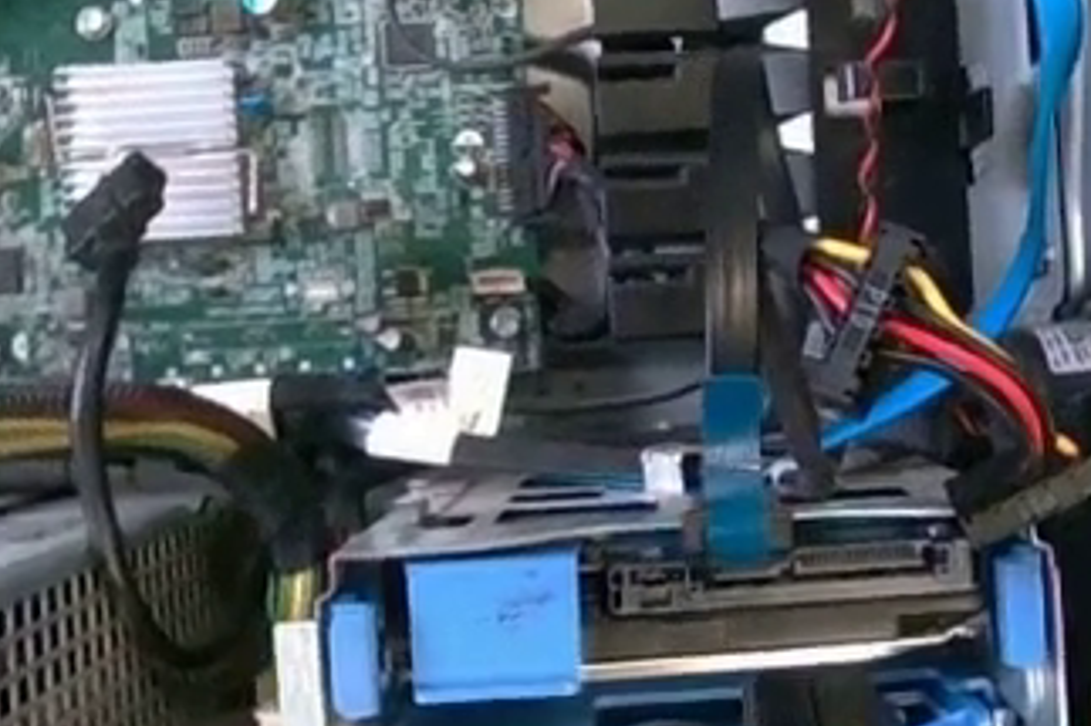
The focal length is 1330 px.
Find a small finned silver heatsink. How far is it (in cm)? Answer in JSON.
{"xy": [163, 109], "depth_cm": 33.1}
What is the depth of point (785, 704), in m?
0.14
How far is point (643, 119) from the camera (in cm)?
27.1
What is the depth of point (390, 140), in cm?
34.4
